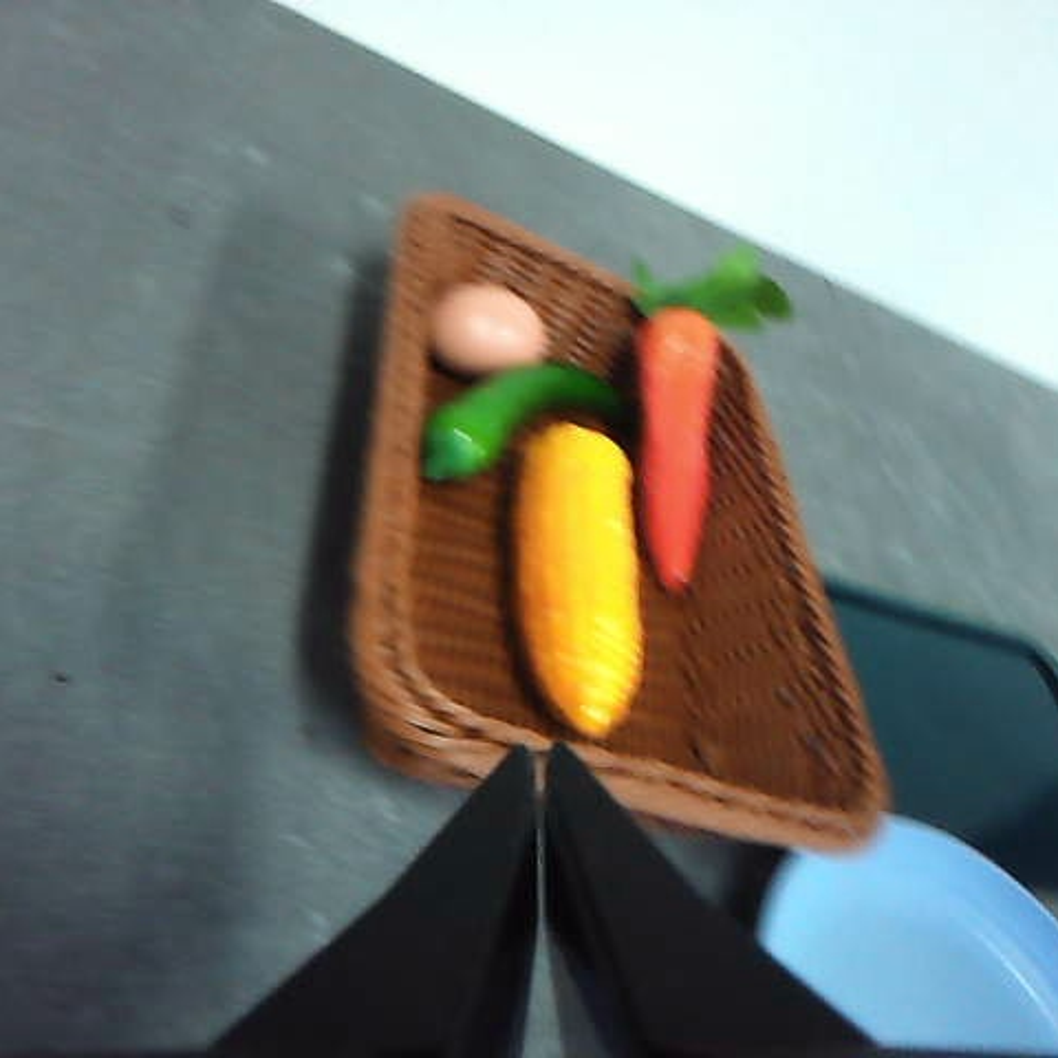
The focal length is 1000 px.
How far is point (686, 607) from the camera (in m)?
0.44
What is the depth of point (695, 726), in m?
0.40
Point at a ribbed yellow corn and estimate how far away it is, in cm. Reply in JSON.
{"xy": [574, 574], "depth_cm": 35.5}
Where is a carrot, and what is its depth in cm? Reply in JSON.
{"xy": [677, 437], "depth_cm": 46.0}
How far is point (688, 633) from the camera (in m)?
0.43
